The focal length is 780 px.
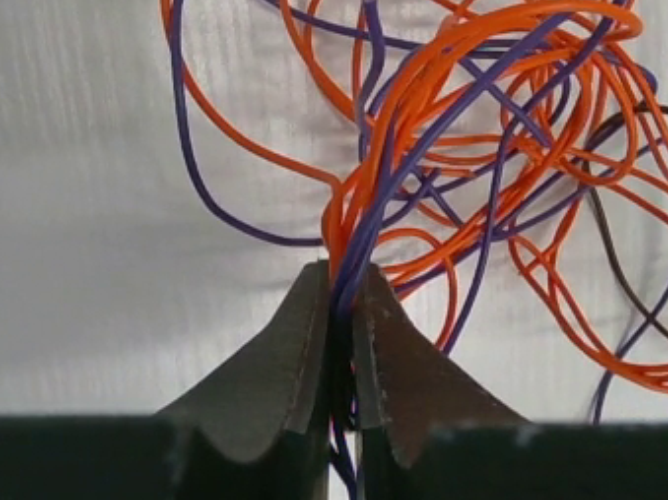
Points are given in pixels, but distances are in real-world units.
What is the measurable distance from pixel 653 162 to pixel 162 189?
138 millimetres

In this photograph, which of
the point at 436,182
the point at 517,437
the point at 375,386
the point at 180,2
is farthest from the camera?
the point at 436,182

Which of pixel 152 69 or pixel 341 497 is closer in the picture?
pixel 152 69

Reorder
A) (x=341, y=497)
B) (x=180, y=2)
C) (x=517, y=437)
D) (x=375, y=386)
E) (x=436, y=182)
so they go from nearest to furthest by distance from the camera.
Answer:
(x=517, y=437)
(x=375, y=386)
(x=180, y=2)
(x=436, y=182)
(x=341, y=497)

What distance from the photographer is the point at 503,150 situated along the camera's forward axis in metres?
0.189

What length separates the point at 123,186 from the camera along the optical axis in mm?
180

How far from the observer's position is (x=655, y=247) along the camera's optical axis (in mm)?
226

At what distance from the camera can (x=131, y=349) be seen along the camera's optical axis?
189mm

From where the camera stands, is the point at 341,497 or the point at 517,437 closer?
the point at 517,437

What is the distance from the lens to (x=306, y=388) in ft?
0.287

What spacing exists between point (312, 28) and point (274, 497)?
0.495 ft

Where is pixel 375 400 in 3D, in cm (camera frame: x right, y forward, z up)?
(0.4, 8.3, -1.6)

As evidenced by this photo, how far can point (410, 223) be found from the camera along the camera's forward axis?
7.81 inches

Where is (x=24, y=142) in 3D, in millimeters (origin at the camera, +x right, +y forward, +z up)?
(-70, 171, 24)

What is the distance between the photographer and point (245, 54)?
0.180 metres

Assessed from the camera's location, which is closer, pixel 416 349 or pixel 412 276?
pixel 416 349

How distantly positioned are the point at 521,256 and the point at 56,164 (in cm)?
12.3

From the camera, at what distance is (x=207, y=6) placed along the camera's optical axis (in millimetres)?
175

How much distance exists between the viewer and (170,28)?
174mm

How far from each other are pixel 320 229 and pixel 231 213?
2.3 cm

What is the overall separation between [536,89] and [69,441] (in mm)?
168

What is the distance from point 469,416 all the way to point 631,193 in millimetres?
156

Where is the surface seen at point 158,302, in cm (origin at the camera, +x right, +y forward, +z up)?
(-4.4, 18.8, -1.3)
